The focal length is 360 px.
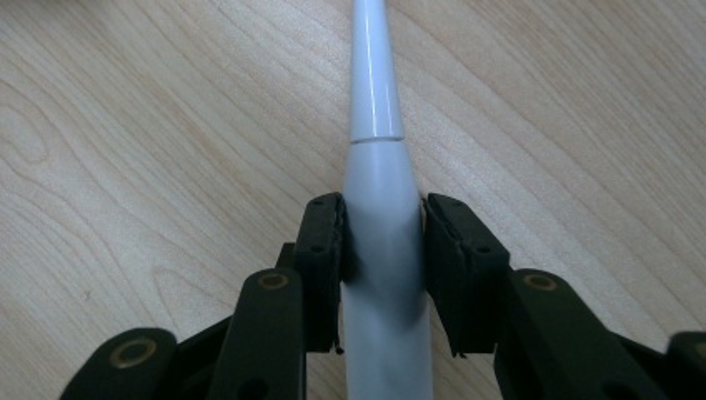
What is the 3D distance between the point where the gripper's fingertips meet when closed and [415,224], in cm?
2.5

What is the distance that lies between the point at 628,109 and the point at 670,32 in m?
0.02

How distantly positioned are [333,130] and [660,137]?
0.325 ft

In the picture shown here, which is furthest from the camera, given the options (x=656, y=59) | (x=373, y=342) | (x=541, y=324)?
(x=656, y=59)

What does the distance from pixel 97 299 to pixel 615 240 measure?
0.17m

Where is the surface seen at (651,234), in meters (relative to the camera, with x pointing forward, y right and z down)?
(0.110, 0.092, 0.011)

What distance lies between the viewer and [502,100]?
111 mm

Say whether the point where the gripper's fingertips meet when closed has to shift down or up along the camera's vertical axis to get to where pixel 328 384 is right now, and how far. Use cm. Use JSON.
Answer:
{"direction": "down", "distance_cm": 5.4}

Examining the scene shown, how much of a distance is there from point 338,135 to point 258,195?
0.03m

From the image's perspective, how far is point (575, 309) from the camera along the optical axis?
0.06 m

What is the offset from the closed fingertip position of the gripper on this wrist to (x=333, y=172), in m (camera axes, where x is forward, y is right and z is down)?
(0.003, -0.015, -0.015)

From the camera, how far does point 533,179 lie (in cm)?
11.2

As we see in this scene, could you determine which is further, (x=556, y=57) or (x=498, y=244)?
(x=556, y=57)

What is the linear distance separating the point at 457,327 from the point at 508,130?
6.5 centimetres

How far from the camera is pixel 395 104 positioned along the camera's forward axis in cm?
8.8

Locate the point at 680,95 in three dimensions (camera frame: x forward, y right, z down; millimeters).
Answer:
(107, 98, -31)

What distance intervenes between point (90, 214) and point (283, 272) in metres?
0.09

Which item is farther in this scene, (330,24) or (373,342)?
(330,24)

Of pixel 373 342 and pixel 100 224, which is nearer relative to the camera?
pixel 373 342

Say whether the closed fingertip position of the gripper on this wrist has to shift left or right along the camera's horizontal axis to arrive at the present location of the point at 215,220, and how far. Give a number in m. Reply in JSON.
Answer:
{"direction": "left", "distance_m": 0.054}

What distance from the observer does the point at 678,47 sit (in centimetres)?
10.7

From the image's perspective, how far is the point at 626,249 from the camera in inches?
4.37

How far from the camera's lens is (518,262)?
0.11 metres

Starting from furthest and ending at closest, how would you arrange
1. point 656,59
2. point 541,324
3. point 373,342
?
point 656,59 → point 373,342 → point 541,324

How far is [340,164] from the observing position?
4.54 inches

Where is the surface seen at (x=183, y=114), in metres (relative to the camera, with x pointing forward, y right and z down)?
(0.118, -0.055, -0.028)

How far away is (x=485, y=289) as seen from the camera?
72mm
